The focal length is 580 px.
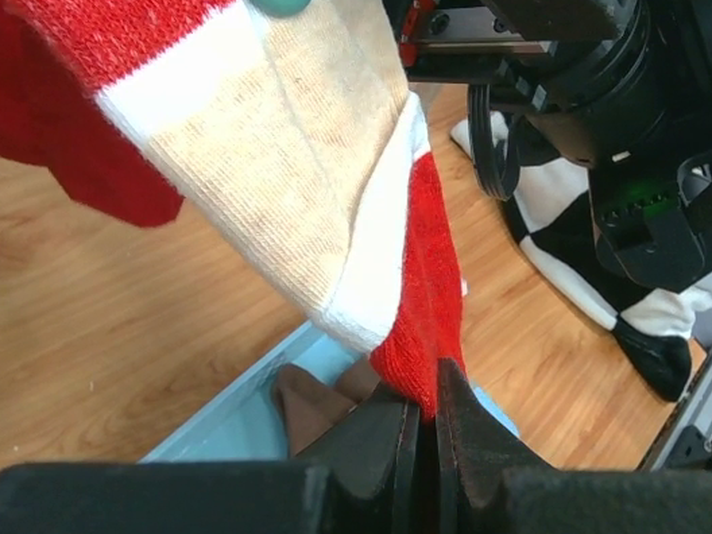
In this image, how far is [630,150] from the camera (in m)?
0.221

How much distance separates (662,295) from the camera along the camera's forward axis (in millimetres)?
674

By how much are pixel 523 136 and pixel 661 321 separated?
22.27 inches

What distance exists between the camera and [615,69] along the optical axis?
18.4 centimetres

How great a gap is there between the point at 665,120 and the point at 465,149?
1.942 feet

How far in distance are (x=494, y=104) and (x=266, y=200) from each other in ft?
0.480

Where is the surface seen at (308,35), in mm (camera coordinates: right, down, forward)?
(-7, -38, 99)

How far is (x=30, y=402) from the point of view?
1.520 feet

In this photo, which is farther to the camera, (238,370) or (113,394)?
(238,370)

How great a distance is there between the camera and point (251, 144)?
0.277ft

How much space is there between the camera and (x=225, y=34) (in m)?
0.084

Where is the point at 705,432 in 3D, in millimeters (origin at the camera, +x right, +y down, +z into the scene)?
(471, 223, 722)

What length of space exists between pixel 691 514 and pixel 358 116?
3.47 inches

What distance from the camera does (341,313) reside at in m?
0.090

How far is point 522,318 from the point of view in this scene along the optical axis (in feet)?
2.281

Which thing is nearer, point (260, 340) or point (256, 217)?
point (256, 217)

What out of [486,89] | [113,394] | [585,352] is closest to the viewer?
[486,89]

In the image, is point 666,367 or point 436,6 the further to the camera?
point 666,367

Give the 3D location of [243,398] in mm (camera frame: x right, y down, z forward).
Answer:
(-92, 109, 493)

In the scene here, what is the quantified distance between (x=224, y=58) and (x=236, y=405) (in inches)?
17.34

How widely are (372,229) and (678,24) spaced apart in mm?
157

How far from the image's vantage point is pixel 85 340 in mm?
500

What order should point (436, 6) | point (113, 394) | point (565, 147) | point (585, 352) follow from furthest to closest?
point (585, 352)
point (113, 394)
point (565, 147)
point (436, 6)
